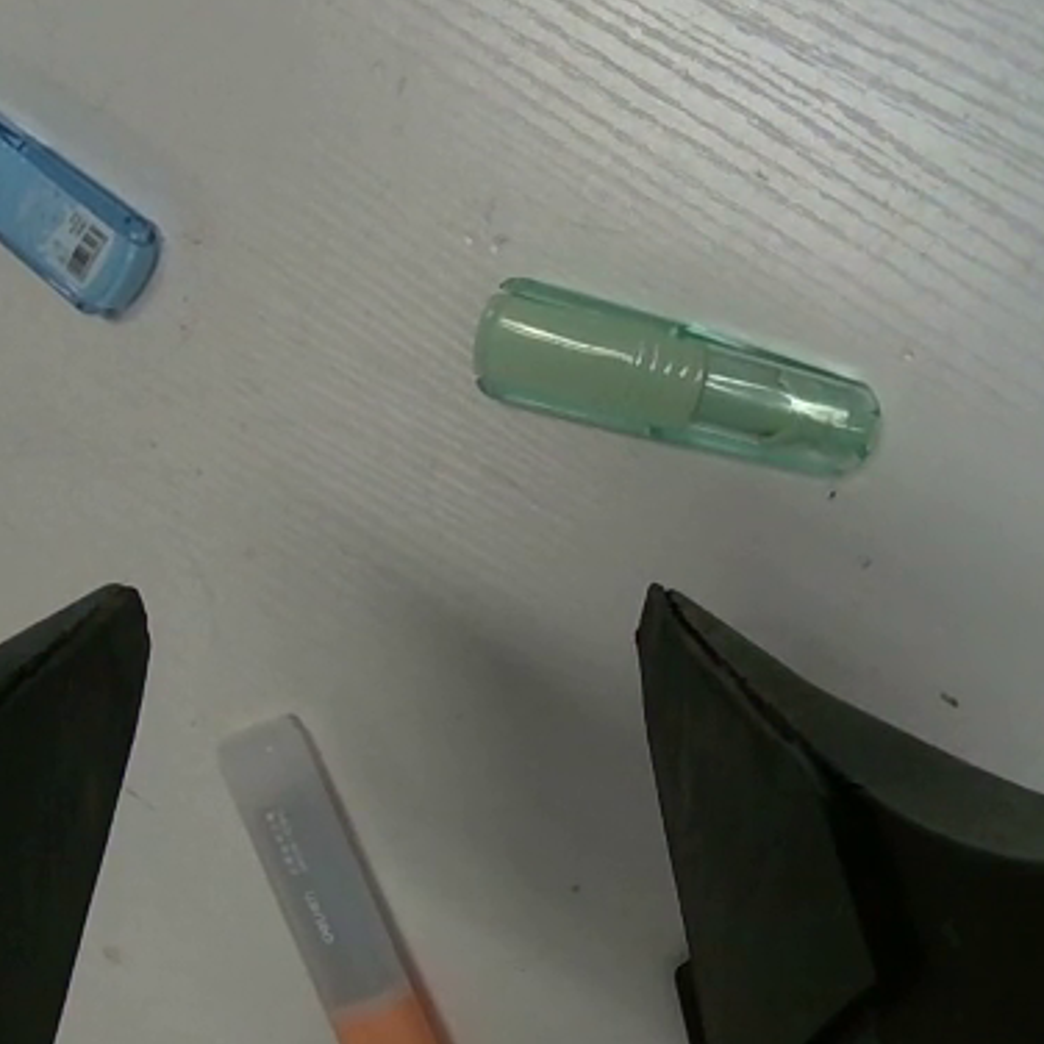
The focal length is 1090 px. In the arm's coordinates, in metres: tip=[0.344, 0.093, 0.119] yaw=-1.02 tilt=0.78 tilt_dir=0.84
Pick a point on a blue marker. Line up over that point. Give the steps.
Blue marker: at (12, 229)
Where the gripper would land: (538, 500)
Error right in the image ≈ -0.128 m
Error up in the image ≈ 0.062 m
Image right, in the arm's axes = (cos(yaw), sin(yaw)) = (cos(-1.02), sin(-1.02)) = (0.523, -0.852)
Image up, in the arm's axes = (-sin(yaw), cos(yaw)) = (0.852, 0.523)
Move = error right · image right + error up · image up = -0.128 · (0.523, -0.852) + 0.062 · (0.852, 0.523) = (-0.014, 0.141) m
Goal = tip + move = (0.344, 0.093) + (-0.014, 0.141) = (0.330, 0.234) m
Distance to move = √((-0.014)² + 0.141²) = 0.142 m
Lined up before the move (within 0.02 m)? 0.142 ≥ 0.02, so no
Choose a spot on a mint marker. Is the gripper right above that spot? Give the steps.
Mint marker: at (673, 376)
Where the gripper would land: (538, 500)
Error right in the image ≈ 0.031 m
Error up in the image ≈ 0.029 m
Image right, in the arm's axes = (cos(yaw), sin(yaw)) = (cos(-1.02), sin(-1.02)) = (0.523, -0.852)
Image up, in the arm's axes = (-sin(yaw), cos(yaw)) = (0.852, 0.523)
Move = error right · image right + error up · image up = 0.031 · (0.523, -0.852) + 0.029 · (0.852, 0.523) = (0.041, -0.011) m
Goal = tip + move = (0.344, 0.093) + (0.041, -0.011) = (0.385, 0.082) m
Distance to move = √(0.041² + (-0.011)²) = 0.042 m
Lined up (within 0.02 m)? 0.042 ≥ 0.02, so no
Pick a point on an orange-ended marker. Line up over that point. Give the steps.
Orange-ended marker: at (348, 920)
Where the gripper would land: (538, 500)
Error right in the image ≈ -0.045 m
Error up in the image ≈ -0.109 m
Image right, in the arm's axes = (cos(yaw), sin(yaw)) = (cos(-1.02), sin(-1.02)) = (0.523, -0.852)
Image up, in the arm's axes = (-sin(yaw), cos(yaw)) = (0.852, 0.523)
Move = error right · image right + error up · image up = -0.045 · (0.523, -0.852) + (-0.109) · (0.852, 0.523) = (-0.116, -0.019) m
Goal = tip + move = (0.344, 0.093) + (-0.116, -0.019) = (0.228, 0.074) m
Distance to move = √((-0.116)² + (-0.019)²) = 0.118 m
Lined up before the move (within 0.02 m)? 0.118 ≥ 0.02, so no
